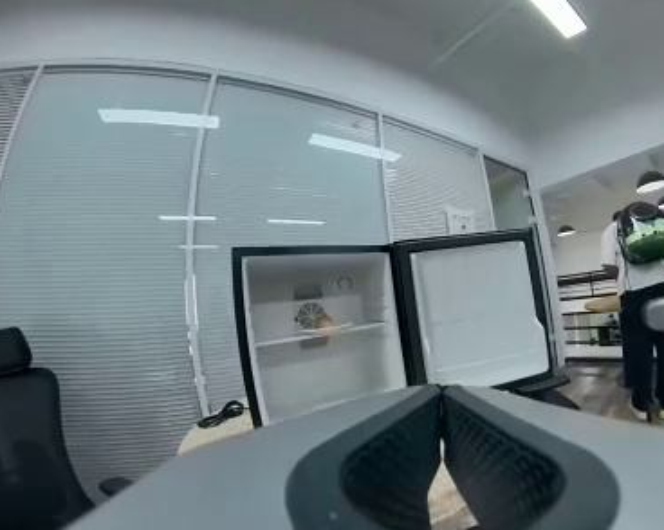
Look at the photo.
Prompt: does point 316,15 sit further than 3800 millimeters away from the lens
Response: no

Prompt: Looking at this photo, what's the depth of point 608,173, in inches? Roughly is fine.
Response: Somewhere near 72 inches.

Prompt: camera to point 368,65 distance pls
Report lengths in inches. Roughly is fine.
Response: 74 inches.

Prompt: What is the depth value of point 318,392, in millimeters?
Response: 842 millimeters, roughly.

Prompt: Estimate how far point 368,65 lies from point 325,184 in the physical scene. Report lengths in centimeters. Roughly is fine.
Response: approx 116 centimeters

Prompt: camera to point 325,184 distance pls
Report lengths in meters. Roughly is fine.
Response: Close to 1.60 meters.

